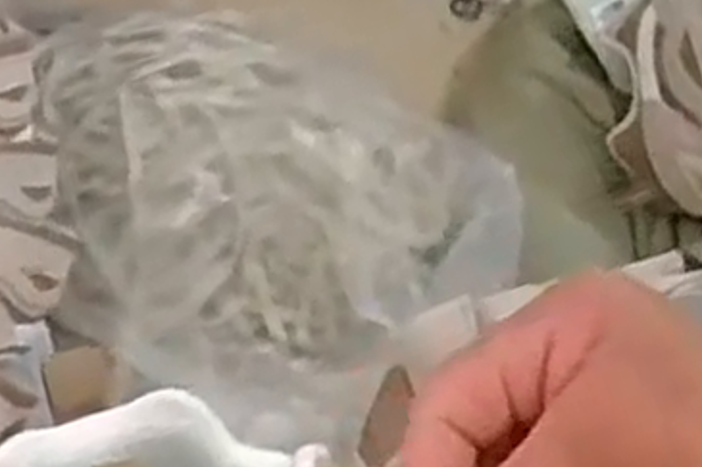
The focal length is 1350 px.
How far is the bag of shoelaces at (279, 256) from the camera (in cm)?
78.3
